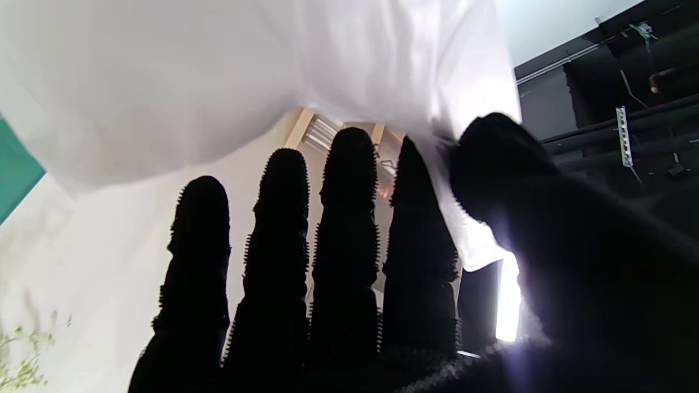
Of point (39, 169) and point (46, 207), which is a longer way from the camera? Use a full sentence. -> Between point (39, 169) and point (46, 207), the greater distance from the camera belongs to point (46, 207).
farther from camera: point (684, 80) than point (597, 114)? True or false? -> false
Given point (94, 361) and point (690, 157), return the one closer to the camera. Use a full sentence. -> Between point (94, 361) and point (690, 157), the one more in the foreground is point (94, 361).
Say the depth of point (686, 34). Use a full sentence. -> From the viewpoint of this photo, point (686, 34) is 202 centimeters away.
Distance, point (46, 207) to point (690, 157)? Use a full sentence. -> A string stretched from point (46, 207) to point (690, 157) would measure 275 centimeters.
